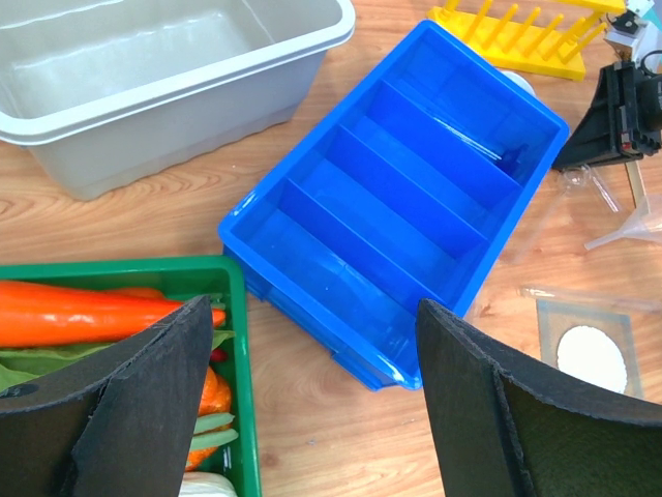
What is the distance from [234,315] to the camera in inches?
13.45

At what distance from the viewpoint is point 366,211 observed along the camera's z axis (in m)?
0.472

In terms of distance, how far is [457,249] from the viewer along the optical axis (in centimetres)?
46.1

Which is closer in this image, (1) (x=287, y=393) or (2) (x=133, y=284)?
(2) (x=133, y=284)

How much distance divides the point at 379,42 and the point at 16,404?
0.599 m

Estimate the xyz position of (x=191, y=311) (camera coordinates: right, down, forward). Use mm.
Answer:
(-39, 17, 123)

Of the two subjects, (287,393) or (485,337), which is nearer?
(485,337)

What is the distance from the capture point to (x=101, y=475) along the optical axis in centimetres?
7.0

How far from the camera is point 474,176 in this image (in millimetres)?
489

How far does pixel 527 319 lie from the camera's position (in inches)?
19.04

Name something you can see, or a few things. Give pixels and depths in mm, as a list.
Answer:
- carrot [67,314]: 297 mm
- green tray [233,311]: 342 mm
- grey tub [129,93]: 292 mm

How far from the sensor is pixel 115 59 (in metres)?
0.457

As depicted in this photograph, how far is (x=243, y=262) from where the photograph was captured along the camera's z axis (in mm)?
360

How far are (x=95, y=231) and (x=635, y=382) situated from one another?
0.576 meters

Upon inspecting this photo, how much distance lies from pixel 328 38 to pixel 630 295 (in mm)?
455

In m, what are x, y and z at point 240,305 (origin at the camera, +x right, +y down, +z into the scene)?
(-0.071, 0.045, 0.346)

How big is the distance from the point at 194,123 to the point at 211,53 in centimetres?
16.7

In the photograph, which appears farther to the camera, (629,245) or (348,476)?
(629,245)
